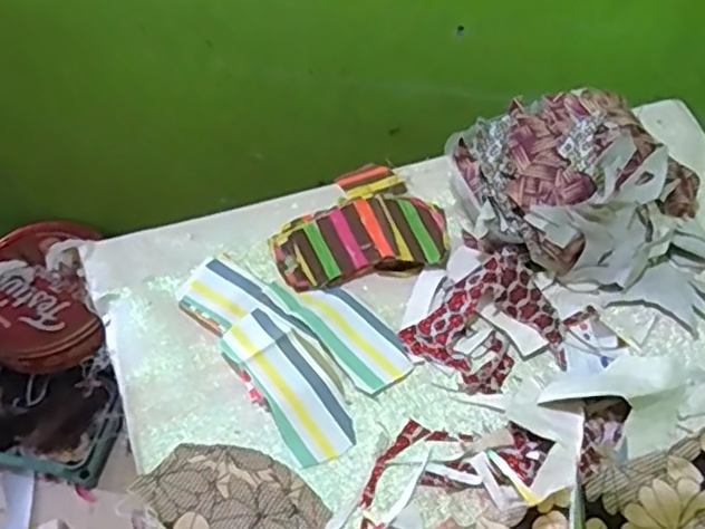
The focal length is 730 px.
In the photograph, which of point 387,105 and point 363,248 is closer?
point 363,248

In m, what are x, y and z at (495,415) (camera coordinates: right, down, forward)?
(0.110, 0.116, 0.565)

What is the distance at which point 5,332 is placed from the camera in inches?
48.84

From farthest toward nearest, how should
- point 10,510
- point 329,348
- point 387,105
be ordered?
point 10,510 → point 387,105 → point 329,348

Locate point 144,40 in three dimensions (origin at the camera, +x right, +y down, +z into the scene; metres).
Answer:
(-0.287, -0.308, 1.010)

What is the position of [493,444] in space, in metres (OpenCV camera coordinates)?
(0.106, 0.135, 0.551)

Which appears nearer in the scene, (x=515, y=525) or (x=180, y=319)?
(x=515, y=525)

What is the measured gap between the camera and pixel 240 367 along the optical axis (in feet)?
1.900

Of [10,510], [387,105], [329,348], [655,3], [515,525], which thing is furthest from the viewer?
[10,510]

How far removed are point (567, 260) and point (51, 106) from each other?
0.858 m

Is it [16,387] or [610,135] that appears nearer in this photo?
[610,135]

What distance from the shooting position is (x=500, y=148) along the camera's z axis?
0.633m

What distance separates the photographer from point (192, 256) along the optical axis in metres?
0.640

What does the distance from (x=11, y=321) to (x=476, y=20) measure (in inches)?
35.44

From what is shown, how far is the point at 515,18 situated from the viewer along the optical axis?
2.738 ft

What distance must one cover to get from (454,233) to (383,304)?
10.2 centimetres

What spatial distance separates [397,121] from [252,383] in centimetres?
53.9

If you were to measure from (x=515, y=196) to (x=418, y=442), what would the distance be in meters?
0.220

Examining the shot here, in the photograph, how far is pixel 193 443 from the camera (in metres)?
0.552

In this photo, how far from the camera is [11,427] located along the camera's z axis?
1272mm

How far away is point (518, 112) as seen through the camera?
650 mm

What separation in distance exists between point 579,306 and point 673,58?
400 mm

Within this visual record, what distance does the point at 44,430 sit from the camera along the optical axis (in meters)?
1.264
